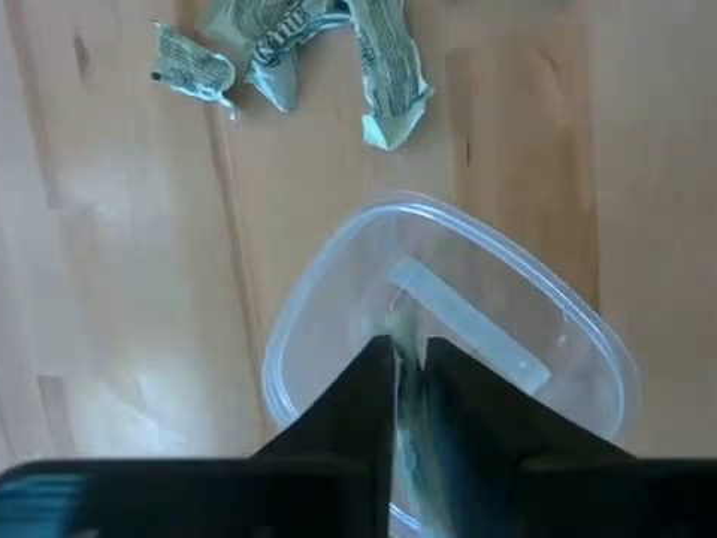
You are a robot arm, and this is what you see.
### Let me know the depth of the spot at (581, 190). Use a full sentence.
The z-distance from the camera to the spot at (581, 190) is 149 millimeters.

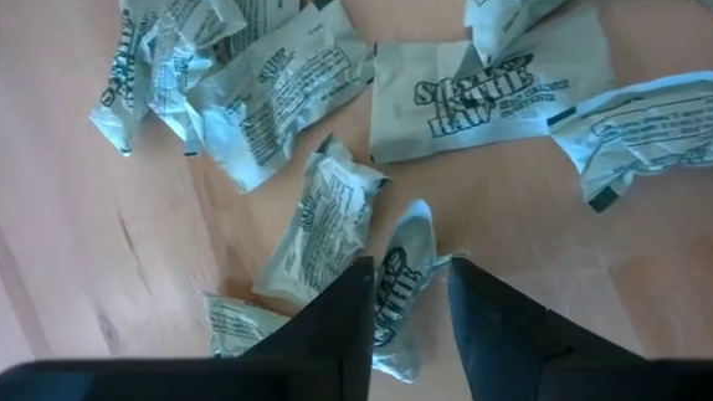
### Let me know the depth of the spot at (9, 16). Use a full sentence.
The z-distance from the camera to the spot at (9, 16) is 161 millimeters.

